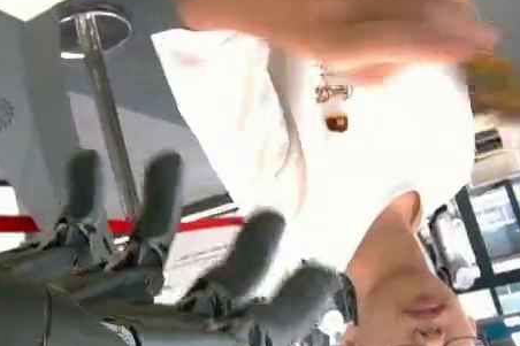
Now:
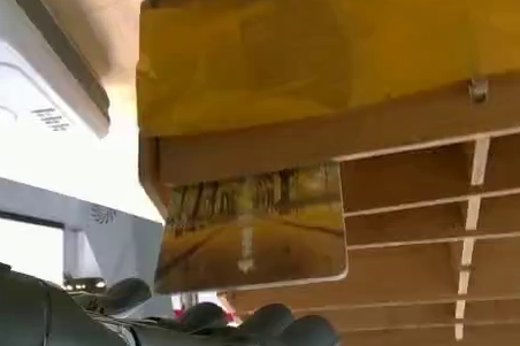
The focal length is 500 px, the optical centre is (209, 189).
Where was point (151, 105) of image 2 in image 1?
out of view
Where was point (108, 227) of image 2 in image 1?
[8, 132]
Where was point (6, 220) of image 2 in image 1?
out of view
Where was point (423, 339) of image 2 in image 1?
out of view
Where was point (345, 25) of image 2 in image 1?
out of view
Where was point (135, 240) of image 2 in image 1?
[41, 141]
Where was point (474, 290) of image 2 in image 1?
out of view
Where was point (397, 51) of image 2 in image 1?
out of view
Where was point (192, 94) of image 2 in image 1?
out of view
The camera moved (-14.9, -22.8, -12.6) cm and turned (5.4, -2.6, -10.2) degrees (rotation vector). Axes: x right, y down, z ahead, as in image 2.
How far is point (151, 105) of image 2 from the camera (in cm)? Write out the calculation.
In image 1: out of view, so can't triangulate
Depth ≈ 17.2 cm
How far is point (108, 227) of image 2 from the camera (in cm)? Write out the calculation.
In image 1: (8, 132)
Lens distortion: small
Corrected for the turn = (8, 132) rotated by (-5.4, 2.6, 10.2) degrees = (44, 148)
Parallax in y = 148 - 227 = -79 px
Pixels from centre = 148 - 189 = -41 px
Depth = (focal length × move down - pixels from centre × move ahead) / parallax = (500 × (-22.8) - (-41) × (-12.6)) / (-79) = (-11400 - 516.6) / (-79) = -11916.6 / (-79) = 150.8 cm
